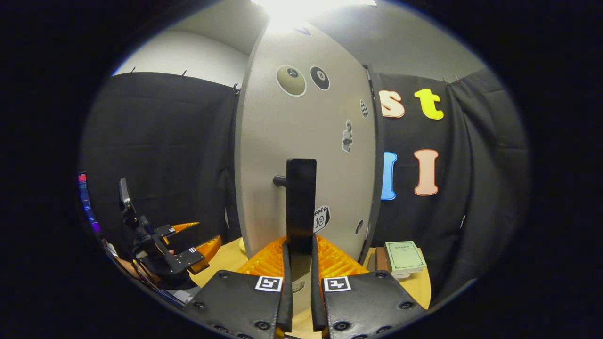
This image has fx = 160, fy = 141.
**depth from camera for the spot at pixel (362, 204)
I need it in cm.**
It's 29.5 cm away.

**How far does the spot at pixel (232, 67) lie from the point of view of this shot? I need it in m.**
1.162 m.

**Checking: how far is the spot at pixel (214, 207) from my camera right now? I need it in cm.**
Maybe 81.4 cm.

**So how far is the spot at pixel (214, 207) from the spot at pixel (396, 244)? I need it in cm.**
That's roughly 108.5 cm.

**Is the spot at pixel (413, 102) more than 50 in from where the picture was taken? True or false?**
False.

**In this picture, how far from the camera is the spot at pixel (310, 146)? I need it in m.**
Looks like 0.162 m.

